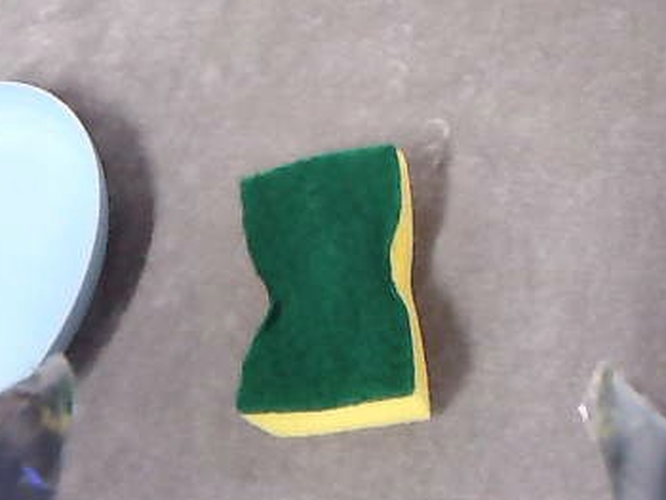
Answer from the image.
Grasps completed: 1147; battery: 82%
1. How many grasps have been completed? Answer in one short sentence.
1147 grasps have been completed.
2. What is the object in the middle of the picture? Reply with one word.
Sponge
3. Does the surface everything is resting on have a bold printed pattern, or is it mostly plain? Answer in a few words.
Mostly plain, slightly mottled
4. What is the true 3D distance from point (52, 436) to the sponge seen at (333, 286)?
19.3 cm
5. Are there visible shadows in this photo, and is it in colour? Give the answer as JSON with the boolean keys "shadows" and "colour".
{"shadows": true, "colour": true}
